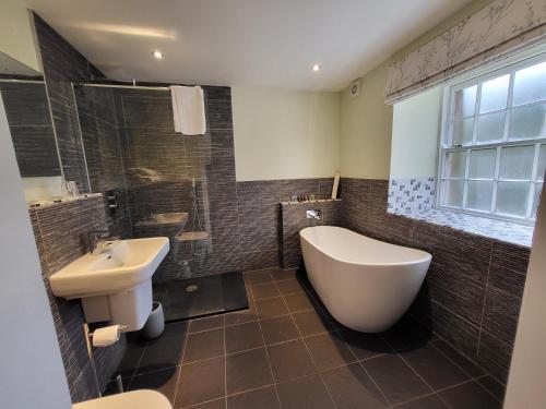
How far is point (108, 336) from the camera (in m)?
1.132
